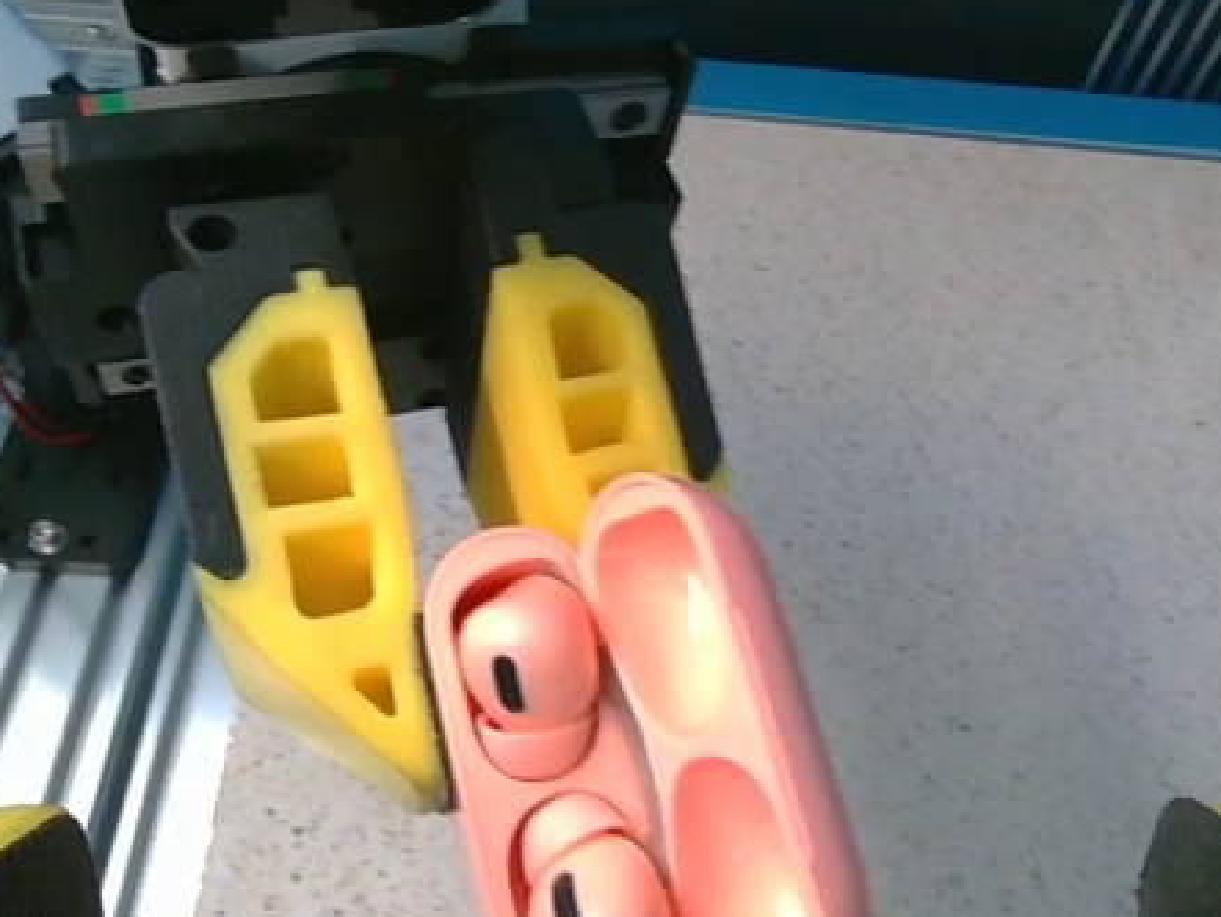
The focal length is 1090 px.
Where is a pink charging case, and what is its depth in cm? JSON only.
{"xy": [705, 752], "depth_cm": 11.1}
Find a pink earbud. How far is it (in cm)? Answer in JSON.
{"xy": [529, 642], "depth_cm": 11.5}
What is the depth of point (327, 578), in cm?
13.2
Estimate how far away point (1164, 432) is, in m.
0.56
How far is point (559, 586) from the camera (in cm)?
12.2
